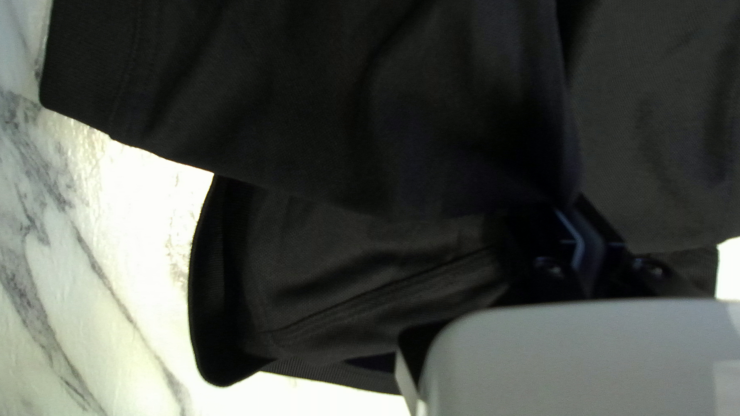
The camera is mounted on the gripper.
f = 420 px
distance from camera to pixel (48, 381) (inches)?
9.0 in
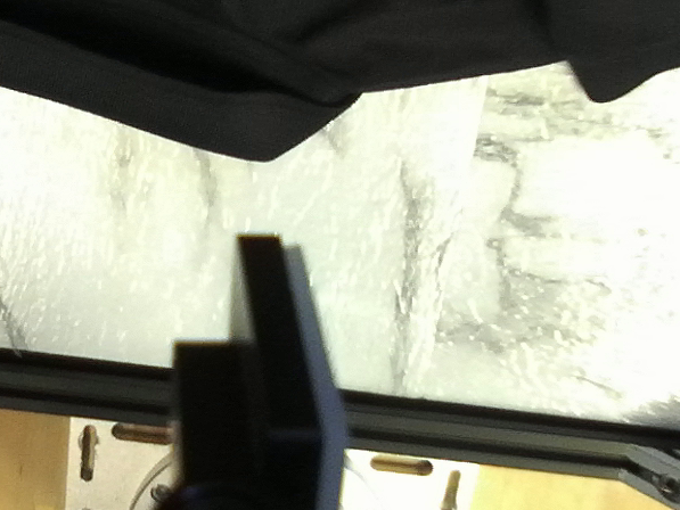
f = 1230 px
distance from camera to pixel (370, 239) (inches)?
20.9 in
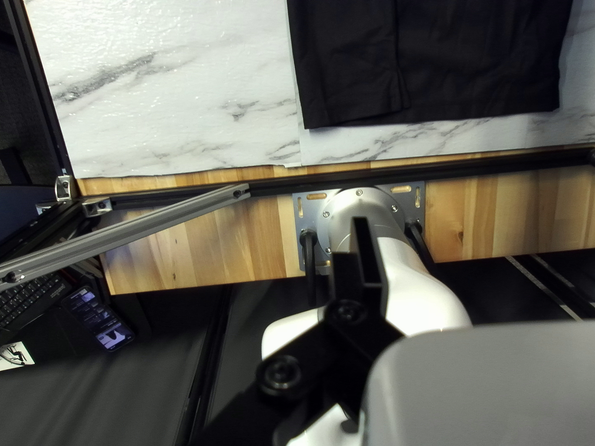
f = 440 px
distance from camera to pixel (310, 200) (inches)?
24.0 in
